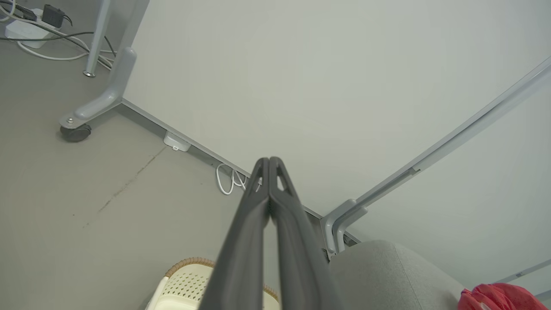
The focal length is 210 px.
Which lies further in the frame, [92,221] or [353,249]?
[353,249]

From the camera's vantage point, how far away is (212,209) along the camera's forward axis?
27.60 inches

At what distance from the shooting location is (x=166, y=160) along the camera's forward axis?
716 millimetres

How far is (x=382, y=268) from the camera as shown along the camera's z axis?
55.5 cm

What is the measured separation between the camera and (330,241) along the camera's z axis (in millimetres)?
873

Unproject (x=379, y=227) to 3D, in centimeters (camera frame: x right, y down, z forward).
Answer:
(48.6, 37.2, 97.8)

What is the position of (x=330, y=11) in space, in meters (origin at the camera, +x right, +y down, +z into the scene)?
(0.142, -0.356, 0.536)

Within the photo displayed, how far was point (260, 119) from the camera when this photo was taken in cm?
70.3

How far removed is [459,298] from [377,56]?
70.1 centimetres

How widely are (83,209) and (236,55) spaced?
54.7 centimetres

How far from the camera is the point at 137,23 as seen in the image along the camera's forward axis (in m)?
0.560

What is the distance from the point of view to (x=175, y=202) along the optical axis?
0.634 metres

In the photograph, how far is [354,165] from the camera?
794 millimetres

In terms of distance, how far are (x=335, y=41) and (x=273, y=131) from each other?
1.078 feet

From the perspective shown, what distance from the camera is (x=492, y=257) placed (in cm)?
107.5

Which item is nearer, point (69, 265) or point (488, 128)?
point (69, 265)

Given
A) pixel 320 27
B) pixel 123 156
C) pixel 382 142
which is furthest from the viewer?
pixel 382 142

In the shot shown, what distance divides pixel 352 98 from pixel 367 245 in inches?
18.18

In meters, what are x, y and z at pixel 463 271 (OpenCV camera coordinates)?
(1.085, 0.710, 1.154)

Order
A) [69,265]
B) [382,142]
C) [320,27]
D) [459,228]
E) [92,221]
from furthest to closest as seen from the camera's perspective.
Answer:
[459,228] > [382,142] > [320,27] > [92,221] > [69,265]

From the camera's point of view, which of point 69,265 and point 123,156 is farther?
point 123,156

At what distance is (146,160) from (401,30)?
2.757 ft

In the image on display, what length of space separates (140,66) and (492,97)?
109.9cm
